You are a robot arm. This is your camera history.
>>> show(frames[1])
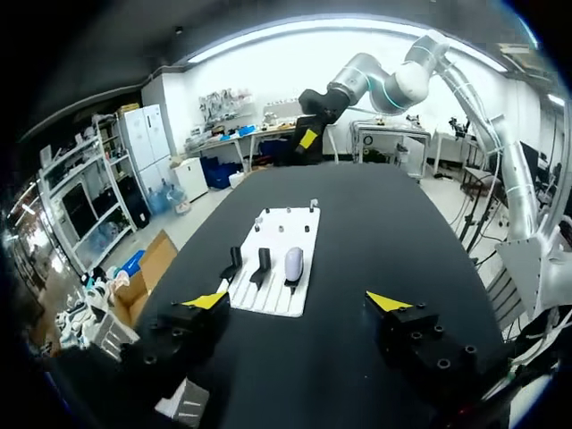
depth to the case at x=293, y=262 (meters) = 0.3
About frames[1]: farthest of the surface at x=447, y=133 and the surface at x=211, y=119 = surface at x=211, y=119
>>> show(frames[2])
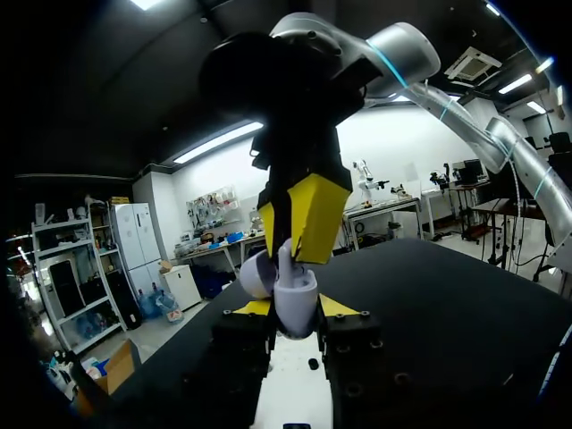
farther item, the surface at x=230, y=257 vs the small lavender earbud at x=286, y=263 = surface at x=230, y=257
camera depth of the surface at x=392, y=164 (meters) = 2.8
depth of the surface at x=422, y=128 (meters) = 2.7
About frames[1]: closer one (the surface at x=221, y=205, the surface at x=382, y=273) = surface at x=382, y=273
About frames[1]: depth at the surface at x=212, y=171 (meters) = 2.8
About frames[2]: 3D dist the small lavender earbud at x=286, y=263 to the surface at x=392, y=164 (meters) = 3.3
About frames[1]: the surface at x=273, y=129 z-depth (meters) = 2.5
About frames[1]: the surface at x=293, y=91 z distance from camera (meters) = 2.6
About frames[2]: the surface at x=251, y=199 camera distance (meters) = 3.2
